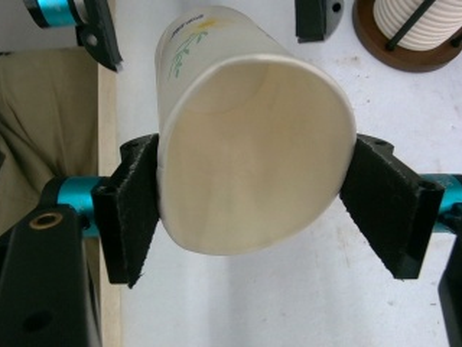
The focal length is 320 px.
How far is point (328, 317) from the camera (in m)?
0.222
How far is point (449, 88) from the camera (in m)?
0.283
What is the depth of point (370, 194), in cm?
9.0
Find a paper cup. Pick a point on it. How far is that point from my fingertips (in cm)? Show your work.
Where the fingertips would meet: pixel (252, 191), depth ~ 11.2 cm
Paper cup: pixel (259, 127), depth ~ 13.3 cm
Ahead = object depth - fingertip depth = 13.3 - 11.2 = 2.1 cm
Right of the fingertips ~ 0.4 cm
Down from the fingertips ~ -2.6 cm
Straight-line distance = sqrt(ahead**2 + right**2 + down**2) = sqrt(2.1**2 + 0.4**2 + (-2.6)**2) = 3.4 cm
